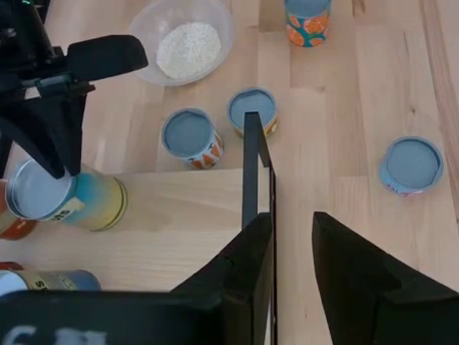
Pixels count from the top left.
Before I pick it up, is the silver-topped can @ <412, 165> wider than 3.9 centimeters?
yes
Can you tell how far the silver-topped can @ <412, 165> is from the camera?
I'd say 37.3 centimeters.
